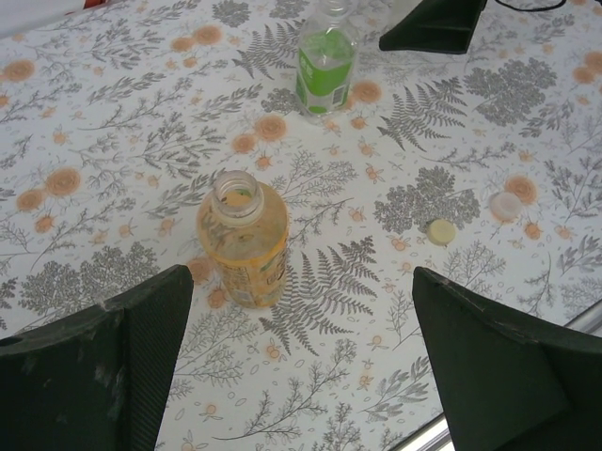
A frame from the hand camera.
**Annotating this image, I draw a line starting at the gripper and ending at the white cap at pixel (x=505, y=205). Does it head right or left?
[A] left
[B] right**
B

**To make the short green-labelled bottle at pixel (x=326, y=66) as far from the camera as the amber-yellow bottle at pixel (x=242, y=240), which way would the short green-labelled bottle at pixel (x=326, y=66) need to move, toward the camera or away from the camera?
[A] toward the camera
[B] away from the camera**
A

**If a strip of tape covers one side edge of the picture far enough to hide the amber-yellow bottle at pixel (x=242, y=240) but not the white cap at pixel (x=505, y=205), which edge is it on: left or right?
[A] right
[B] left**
B

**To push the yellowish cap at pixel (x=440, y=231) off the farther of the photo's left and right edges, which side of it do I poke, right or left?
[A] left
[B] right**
B

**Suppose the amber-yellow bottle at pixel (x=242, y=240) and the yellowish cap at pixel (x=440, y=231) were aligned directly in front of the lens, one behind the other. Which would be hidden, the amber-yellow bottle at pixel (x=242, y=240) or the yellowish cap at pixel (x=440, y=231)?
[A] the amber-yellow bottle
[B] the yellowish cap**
B

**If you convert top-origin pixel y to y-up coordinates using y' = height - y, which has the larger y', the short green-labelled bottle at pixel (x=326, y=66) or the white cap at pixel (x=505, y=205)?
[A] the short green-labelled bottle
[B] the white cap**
A

